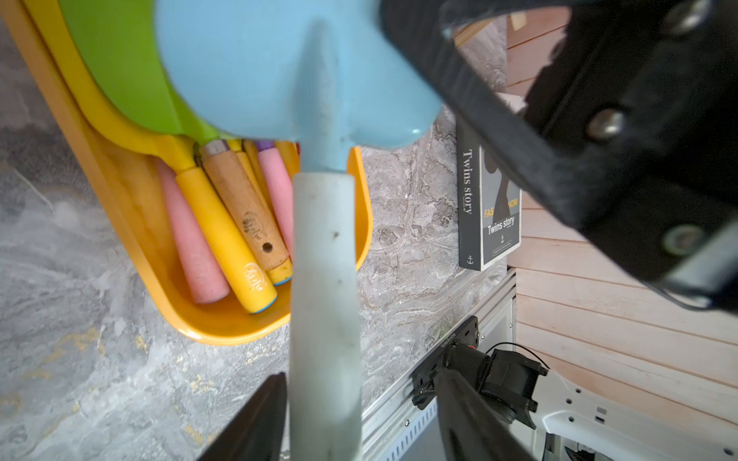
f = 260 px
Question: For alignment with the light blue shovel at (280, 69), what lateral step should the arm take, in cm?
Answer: left by 1.8

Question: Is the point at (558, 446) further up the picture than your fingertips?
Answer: no

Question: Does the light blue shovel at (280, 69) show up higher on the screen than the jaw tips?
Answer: yes

